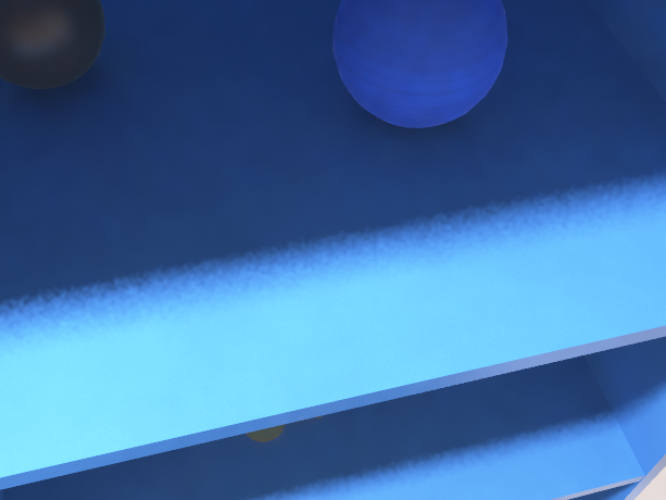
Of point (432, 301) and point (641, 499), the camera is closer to point (432, 301).
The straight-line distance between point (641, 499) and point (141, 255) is 18.4 inches.
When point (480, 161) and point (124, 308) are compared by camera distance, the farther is point (480, 161).
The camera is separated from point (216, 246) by 10.6 inches.
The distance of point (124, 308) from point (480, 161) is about 5.8 inches.
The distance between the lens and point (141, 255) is 10.5 inches.
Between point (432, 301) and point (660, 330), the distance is 3.0 inches.
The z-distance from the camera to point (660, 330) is 9.8 inches.
